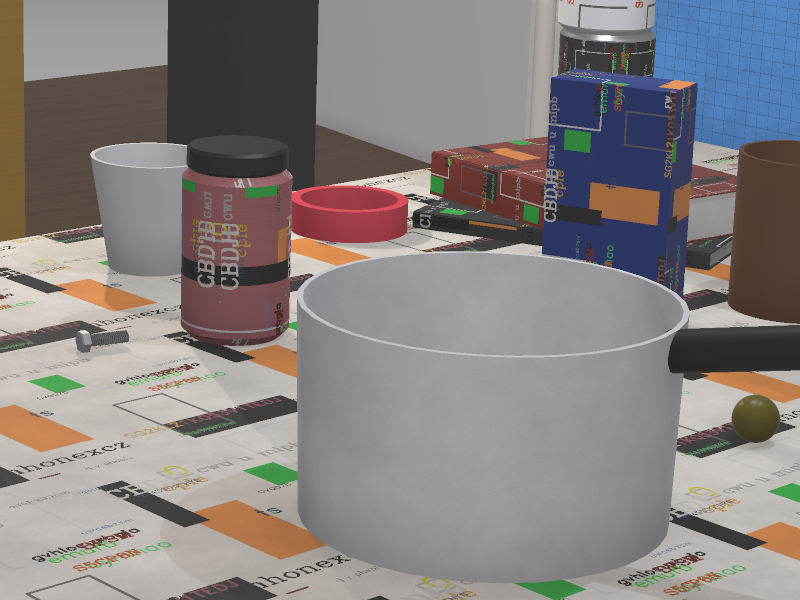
Need depth of the jar @ x=236, y=240 from the camera. A rough figure will do. Write numbers in words. Five feet
Can you tell if the point at x=746, y=186 is closer to the camera than the point at x=84, y=198? Yes
Please report the distance between the lens and the pot @ x=498, y=424. A rough figure will do. Write numbers in words. Four feet
Find the depth of the cup @ x=141, y=206. A rough figure will do. Write numbers in words. Five feet
Can you tell how far the point at x=155, y=280 is from the camera? A rough figure will do. Write numbers in words. Five feet
Distance between the pot @ x=498, y=424 and the cup @ x=141, y=206 please
A rough figure will do. Write numbers in words. Two feet
What is the true 3D distance from the point at x=155, y=280 to the point at x=84, y=198? A rough figure will do. Write numbers in words. Twelve feet
